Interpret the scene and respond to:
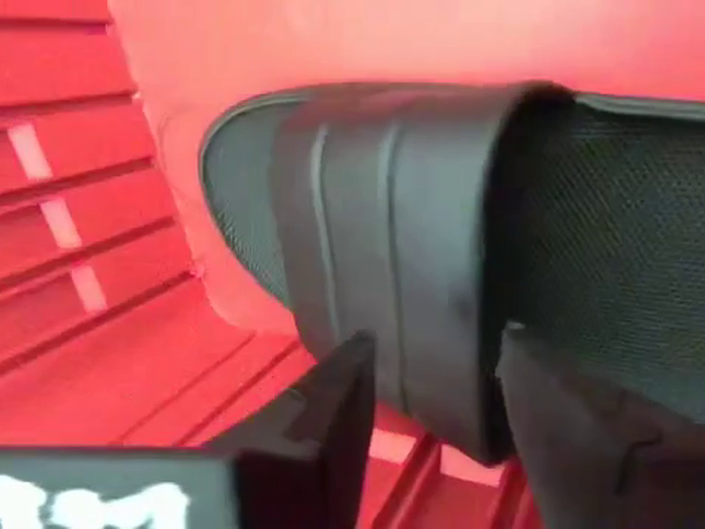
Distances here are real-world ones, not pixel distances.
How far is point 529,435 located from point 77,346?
0.633 feet

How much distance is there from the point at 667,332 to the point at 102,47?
24.6 centimetres

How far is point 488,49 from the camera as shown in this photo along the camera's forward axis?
0.14m

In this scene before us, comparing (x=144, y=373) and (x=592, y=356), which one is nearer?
(x=592, y=356)

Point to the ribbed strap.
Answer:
(389, 265)

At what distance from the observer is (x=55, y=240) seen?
202 millimetres

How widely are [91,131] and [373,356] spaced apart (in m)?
0.18

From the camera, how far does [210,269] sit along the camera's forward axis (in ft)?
0.83

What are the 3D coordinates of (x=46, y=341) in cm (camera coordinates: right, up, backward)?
(-12.1, -3.1, -19.7)

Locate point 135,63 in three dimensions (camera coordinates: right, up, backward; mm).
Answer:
(-98, 91, -223)

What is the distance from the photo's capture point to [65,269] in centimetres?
20.3

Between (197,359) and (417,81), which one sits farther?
(197,359)

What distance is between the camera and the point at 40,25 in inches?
7.77

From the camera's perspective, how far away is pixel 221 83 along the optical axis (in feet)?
0.67

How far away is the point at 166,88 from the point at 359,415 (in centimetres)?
19.3

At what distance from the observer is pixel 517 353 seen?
0.09 metres

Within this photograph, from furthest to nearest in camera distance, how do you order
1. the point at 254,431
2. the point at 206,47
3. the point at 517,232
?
the point at 206,47 → the point at 517,232 → the point at 254,431

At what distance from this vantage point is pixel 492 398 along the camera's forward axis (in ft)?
0.43
